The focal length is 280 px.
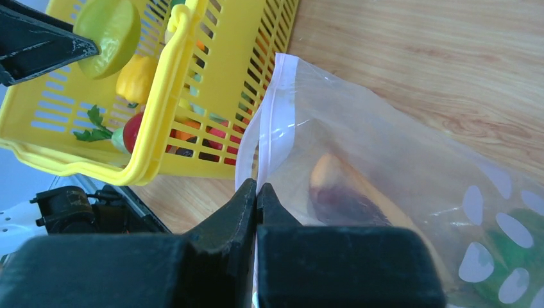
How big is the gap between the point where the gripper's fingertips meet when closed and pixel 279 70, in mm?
84

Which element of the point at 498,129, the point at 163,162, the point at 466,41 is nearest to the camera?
the point at 163,162

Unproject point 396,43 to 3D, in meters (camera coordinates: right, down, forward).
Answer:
(0.181, -0.155, 0.389)

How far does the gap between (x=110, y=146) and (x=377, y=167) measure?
0.43 m

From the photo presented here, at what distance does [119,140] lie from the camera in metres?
0.45

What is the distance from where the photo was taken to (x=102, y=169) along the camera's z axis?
0.23 metres

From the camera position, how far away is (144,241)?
0.03m

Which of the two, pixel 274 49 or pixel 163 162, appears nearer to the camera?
pixel 163 162

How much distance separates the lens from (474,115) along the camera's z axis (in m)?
0.33

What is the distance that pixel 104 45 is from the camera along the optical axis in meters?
0.29

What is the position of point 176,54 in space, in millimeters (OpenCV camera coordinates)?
(-78, -82, 230)

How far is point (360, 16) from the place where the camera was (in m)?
0.42

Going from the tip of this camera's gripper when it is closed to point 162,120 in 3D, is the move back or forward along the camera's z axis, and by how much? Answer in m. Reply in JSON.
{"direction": "forward", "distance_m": 0.083}

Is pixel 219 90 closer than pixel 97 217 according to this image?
Yes

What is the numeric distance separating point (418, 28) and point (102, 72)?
407 millimetres

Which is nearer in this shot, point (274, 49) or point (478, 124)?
point (478, 124)

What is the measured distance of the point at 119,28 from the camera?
0.29m

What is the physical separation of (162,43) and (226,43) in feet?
1.01

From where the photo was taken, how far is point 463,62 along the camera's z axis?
343 mm

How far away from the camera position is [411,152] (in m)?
0.32

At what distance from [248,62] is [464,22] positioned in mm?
285

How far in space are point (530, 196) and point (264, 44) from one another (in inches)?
13.93

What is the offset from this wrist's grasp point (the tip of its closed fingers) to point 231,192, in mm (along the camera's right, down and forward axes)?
(-56, 49, 309)

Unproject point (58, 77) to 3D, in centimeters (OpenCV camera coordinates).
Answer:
(-32.0, -11.4, 41.4)

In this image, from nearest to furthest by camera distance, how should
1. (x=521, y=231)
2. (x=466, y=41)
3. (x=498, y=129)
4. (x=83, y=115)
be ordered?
(x=521, y=231), (x=498, y=129), (x=466, y=41), (x=83, y=115)

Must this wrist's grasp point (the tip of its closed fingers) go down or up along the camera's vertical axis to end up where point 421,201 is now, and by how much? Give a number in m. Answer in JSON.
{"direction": "down", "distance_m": 0.037}

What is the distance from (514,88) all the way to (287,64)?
29.6cm
